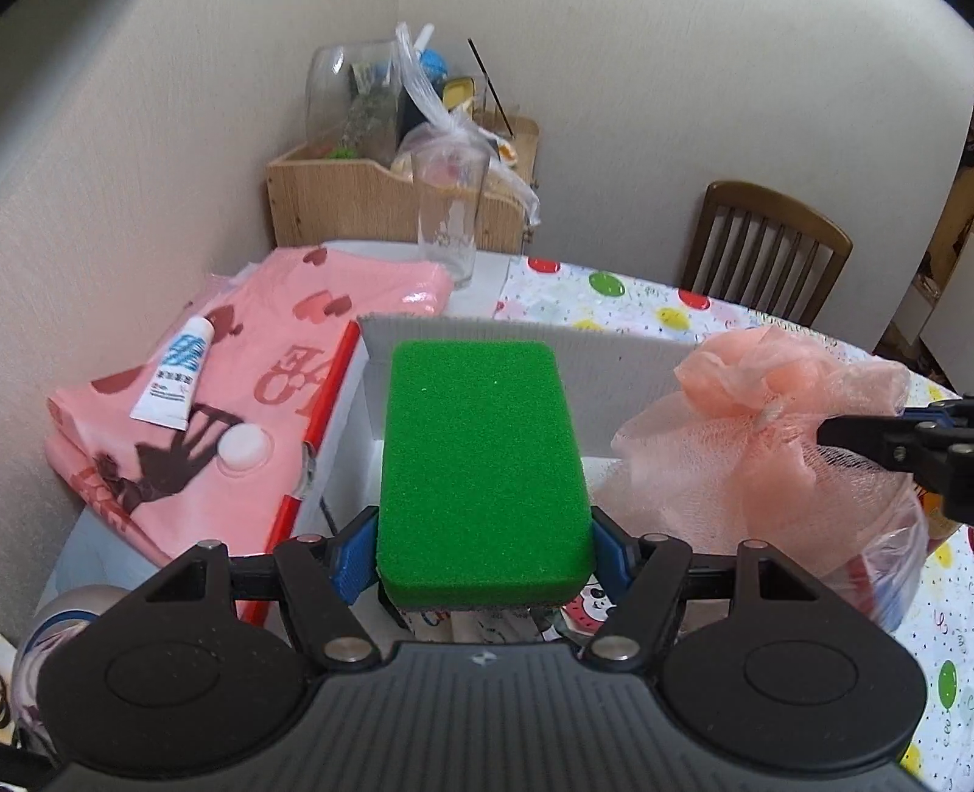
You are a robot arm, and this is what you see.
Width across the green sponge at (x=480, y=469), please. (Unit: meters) 0.066m
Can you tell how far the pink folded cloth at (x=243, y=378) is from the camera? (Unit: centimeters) 35.6cm
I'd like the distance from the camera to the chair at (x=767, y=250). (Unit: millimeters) 1032mm
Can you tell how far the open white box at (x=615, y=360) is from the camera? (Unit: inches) 10.8in
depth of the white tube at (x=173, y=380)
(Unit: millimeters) 324mm
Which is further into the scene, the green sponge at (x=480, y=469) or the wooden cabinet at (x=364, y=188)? the wooden cabinet
